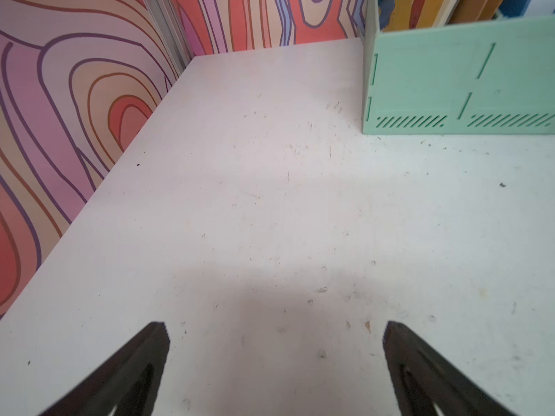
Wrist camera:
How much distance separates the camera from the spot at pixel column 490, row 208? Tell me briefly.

It's roughly 18.0 cm from the lens.

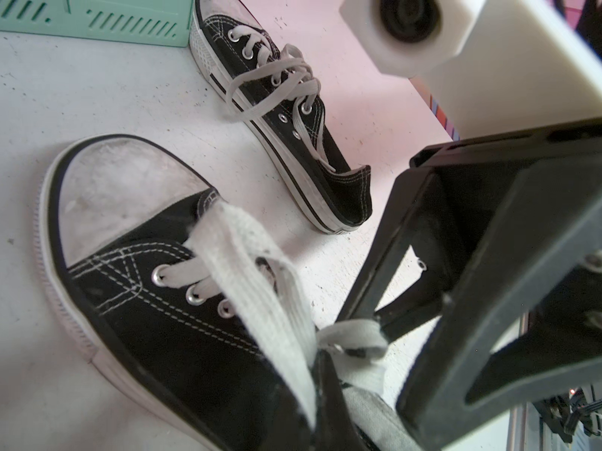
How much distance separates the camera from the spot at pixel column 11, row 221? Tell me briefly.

It's roughly 12.5 cm from the lens.

